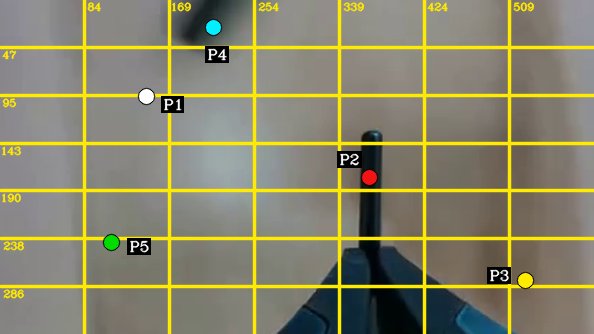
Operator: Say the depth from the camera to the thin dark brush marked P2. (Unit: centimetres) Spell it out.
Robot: Eleven centimetres
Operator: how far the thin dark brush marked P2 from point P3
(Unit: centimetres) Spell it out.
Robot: Six centimetres
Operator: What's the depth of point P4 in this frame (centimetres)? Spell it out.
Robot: Thirteen centimetres
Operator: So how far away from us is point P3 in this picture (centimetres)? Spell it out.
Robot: Thirteen centimetres
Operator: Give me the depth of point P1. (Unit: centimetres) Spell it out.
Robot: Fourteen centimetres
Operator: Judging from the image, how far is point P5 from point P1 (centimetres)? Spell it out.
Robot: Four centimetres
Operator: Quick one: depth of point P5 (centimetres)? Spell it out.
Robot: Fourteen centimetres
